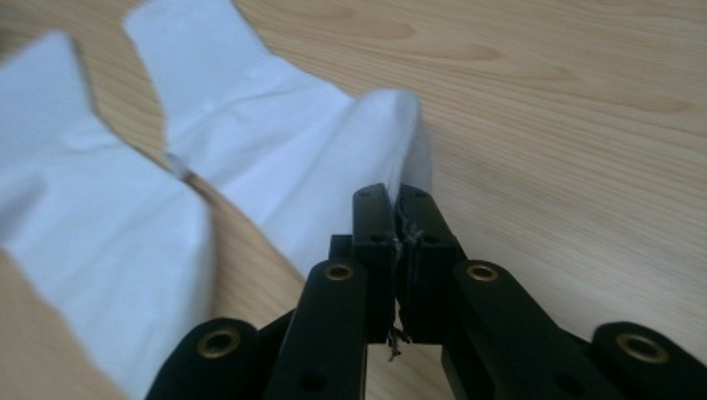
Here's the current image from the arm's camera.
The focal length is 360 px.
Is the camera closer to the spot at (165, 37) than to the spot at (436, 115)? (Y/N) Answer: N.
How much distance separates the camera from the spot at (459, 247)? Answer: Roughly 0.077 m.
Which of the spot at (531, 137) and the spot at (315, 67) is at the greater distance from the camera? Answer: The spot at (315, 67).
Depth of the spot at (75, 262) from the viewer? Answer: Roughly 0.173 m.
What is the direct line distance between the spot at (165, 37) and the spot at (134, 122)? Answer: Roughly 0.065 m.
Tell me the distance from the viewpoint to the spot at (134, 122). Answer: Roughly 0.205 m.
